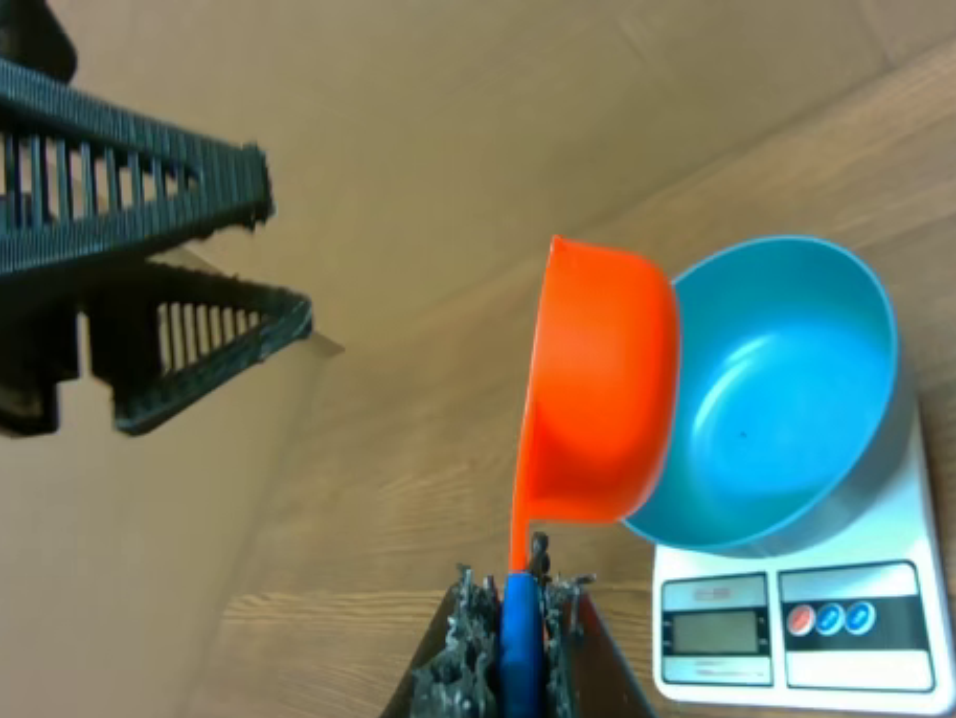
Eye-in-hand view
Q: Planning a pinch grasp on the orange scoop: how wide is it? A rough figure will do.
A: 3 cm
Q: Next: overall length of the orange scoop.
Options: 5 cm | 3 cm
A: 5 cm
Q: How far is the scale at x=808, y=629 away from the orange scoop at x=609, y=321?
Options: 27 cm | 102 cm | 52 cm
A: 27 cm
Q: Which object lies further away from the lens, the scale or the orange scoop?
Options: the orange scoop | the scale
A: the scale
